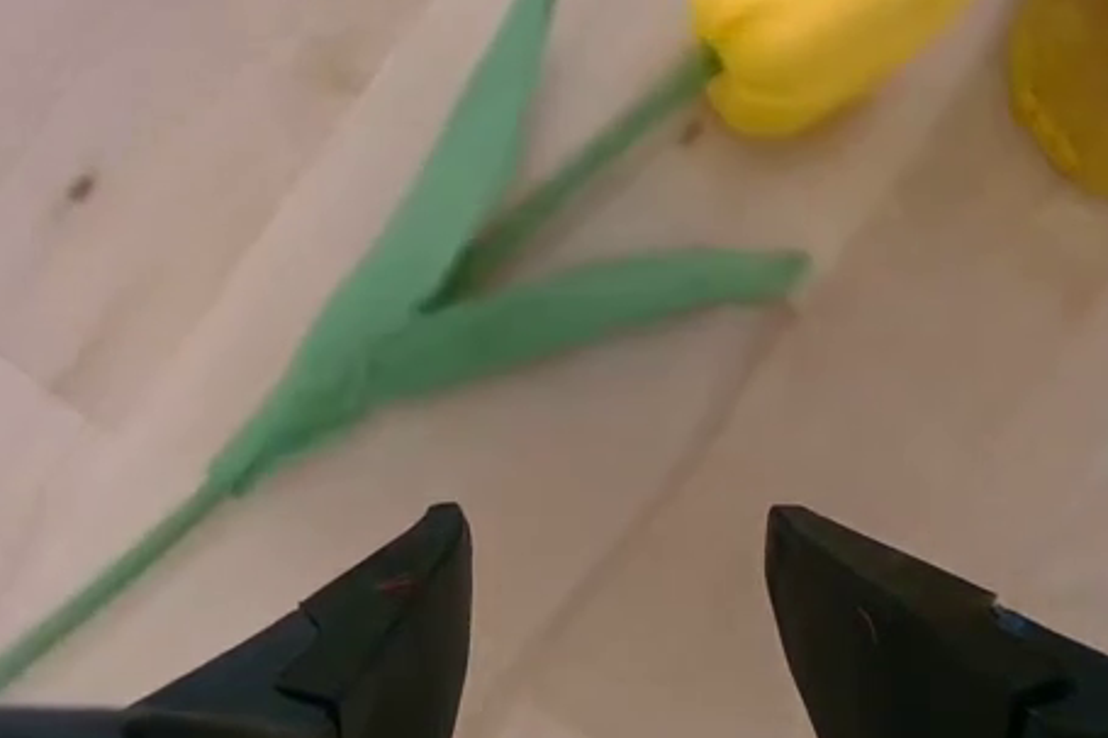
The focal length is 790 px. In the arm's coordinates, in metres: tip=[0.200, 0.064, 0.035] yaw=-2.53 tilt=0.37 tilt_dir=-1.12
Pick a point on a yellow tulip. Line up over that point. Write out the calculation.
Yellow tulip: at (814, 32)
Where the gripper would land: (587, 520)
Offset right in the picture ≈ 0.032 m
Offset up in the picture ≈ 0.079 m
Picture right, in the arm's axes = (cos(yaw), sin(yaw)) = (cos(-2.53), sin(-2.53)) = (-0.819, -0.574)
Picture up, in the arm's axes = (-sin(yaw), cos(yaw)) = (0.574, -0.819)
Move = offset right · picture right + offset up · picture up = 0.032 · (-0.819, -0.574) + 0.079 · (0.574, -0.819) = (0.019, -0.083) m
Goal = tip + move = (0.200, 0.064) + (0.019, -0.083) = (0.219, -0.019) m
Distance to move = √(0.019² + (-0.083)²) = 0.085 m
Lined up before the move (within 0.02 m)? 0.085 ≥ 0.02, so no
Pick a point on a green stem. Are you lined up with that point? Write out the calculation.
Green stem: at (45, 636)
Where the gripper would land: (587, 520)
Offset right in the picture ≈ -0.106 m
Offset up in the picture ≈ -0.022 m
Picture right, in the arm's axes = (cos(yaw), sin(yaw)) = (cos(-2.53), sin(-2.53)) = (-0.819, -0.574)
Picture up, in the arm's axes = (-sin(yaw), cos(yaw)) = (0.574, -0.819)
Move = offset right · picture right + offset up · picture up = -0.106 · (-0.819, -0.574) + (-0.022) · (0.574, -0.819) = (0.074, 0.079) m
Goal = tip + move = (0.200, 0.064) + (0.074, 0.079) = (0.274, 0.143) m
Distance to move = √(0.074² + 0.079²) = 0.108 m
Lined up (within 0.02 m)? 0.108 ≥ 0.02, so no
